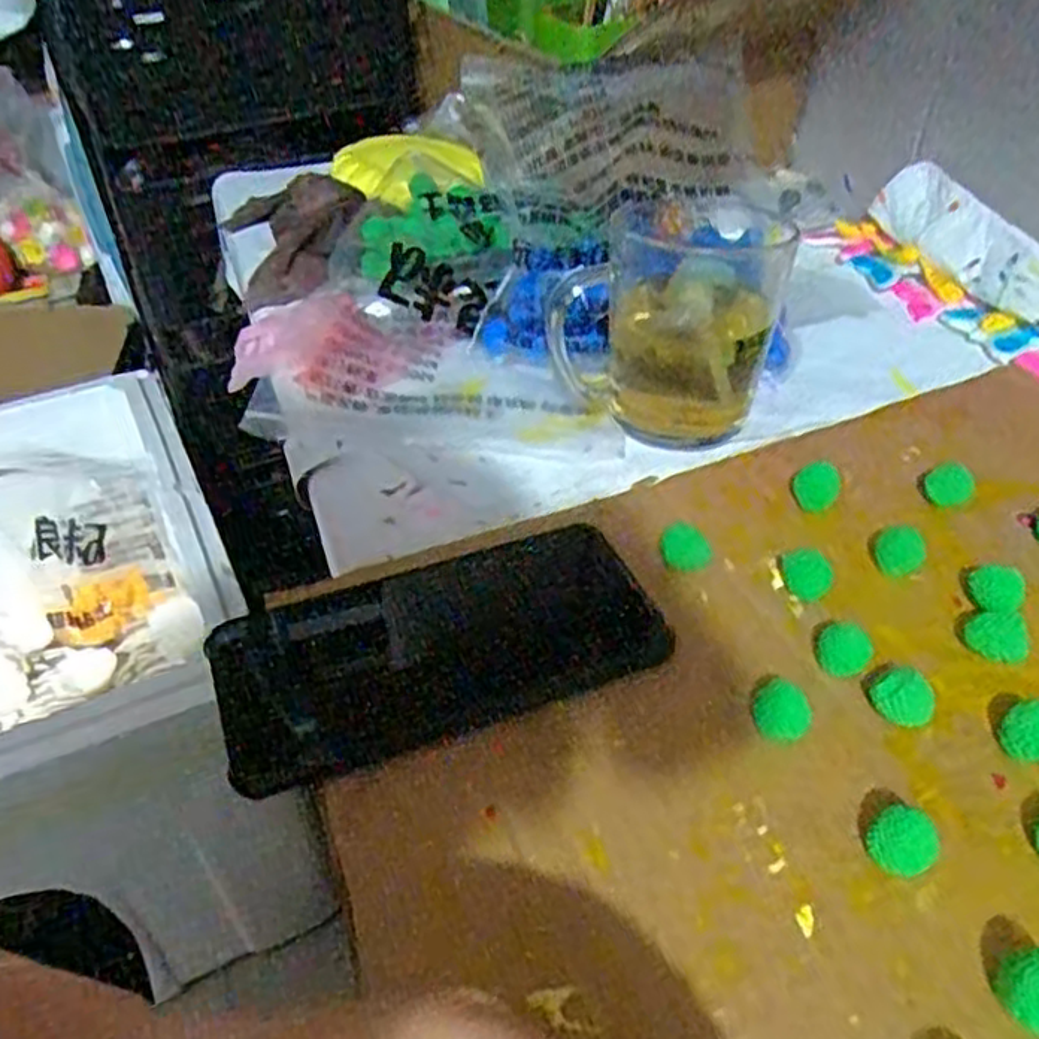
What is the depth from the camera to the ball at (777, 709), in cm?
30.9
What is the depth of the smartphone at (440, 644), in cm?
33.2
